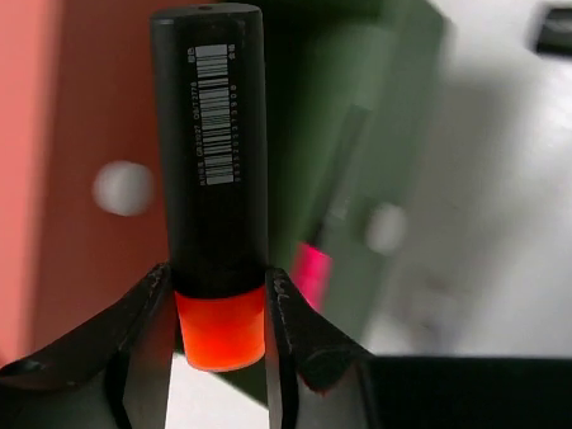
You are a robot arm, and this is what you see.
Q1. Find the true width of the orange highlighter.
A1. 2.6 cm.

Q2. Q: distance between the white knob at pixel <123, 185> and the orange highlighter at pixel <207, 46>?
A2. 9.8 cm.

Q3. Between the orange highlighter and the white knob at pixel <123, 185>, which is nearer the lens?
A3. The orange highlighter.

